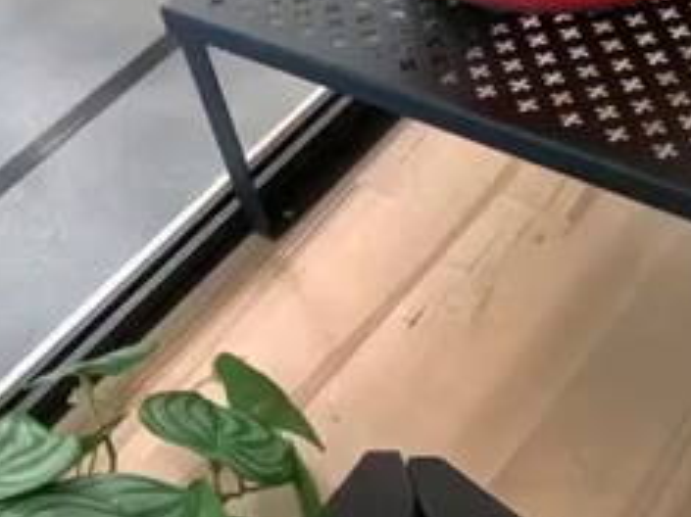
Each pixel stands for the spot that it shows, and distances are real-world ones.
The Euclidean distance from the spot at pixel <157, 427> to the spot at pixel <333, 477> measures 10.1 cm.
The real-world distance between the spot at pixel <127, 342> and the spot at pixel <42, 4> is approximately 225.5 cm.
Going straight from the spot at pixel <460, 165> to the spot at pixel <633, 459> covers 18.9 cm.
The z-distance from the camera to the spot at pixel <333, 477> is 39.1 cm.
The spot at pixel <633, 459> appears at a camera distance of 37.3 cm.
